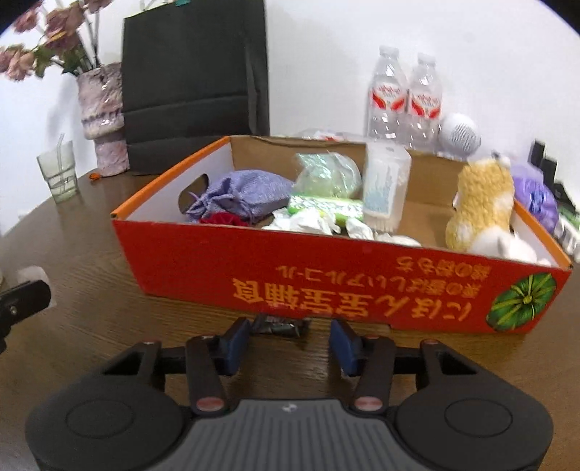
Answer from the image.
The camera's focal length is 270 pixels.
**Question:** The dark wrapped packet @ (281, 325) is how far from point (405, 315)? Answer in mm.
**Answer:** about 78 mm

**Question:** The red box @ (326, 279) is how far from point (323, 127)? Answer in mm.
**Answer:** about 403 mm

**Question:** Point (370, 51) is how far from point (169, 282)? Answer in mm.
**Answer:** about 472 mm

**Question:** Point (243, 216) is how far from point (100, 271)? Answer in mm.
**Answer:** about 153 mm

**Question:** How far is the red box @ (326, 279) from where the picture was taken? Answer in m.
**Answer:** about 0.146 m

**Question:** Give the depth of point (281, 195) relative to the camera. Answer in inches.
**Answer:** about 10.7 in

